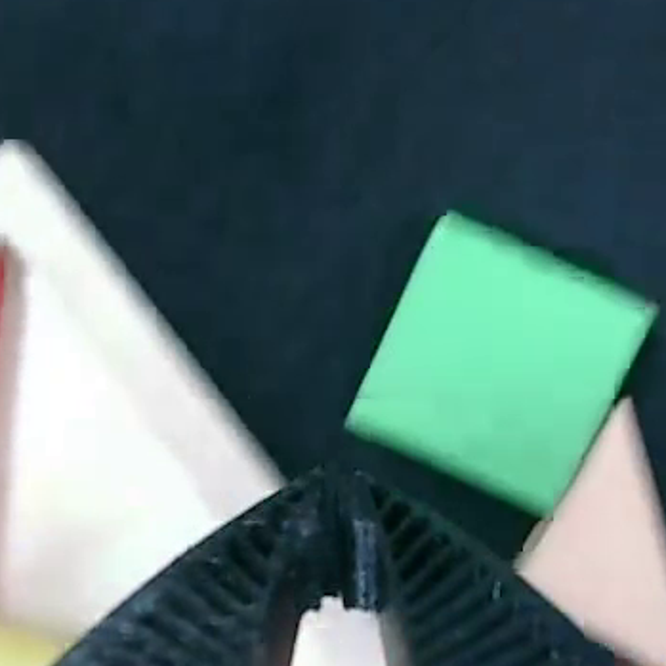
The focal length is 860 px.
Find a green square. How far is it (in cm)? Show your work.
Position in the image: (508, 346)
Edge pixels: (452, 471), (551, 256)
Size in the image = √((551 − 452)² + (471 − 256)²) = 237 px
True size ≈ 3.5 cm
Distance = focal length × true size ÷ size in the image = 860 × 3.5 ÷ 237 = 12.7 cm
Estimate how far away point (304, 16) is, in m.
0.136
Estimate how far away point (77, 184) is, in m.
0.138
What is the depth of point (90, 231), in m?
0.138
